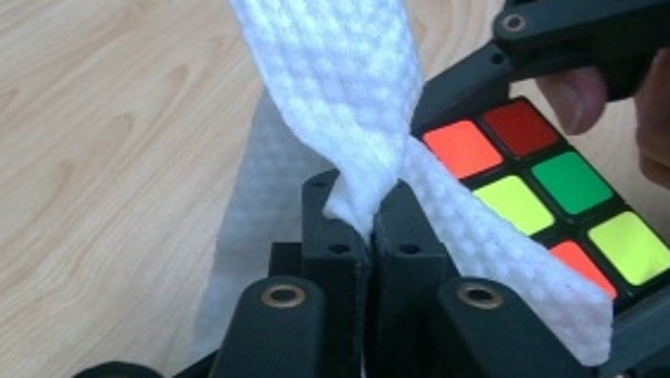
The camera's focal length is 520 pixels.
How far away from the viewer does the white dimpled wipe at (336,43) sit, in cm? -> Maybe 8.8 cm.
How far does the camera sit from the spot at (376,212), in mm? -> 89 mm or so.
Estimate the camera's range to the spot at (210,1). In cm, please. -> Close to 34.6 cm.
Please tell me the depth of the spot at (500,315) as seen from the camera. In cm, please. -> It's roughly 6.7 cm from the lens.
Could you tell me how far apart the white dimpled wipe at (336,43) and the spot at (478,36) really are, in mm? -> It's about 295 mm.
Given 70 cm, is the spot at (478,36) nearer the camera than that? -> yes
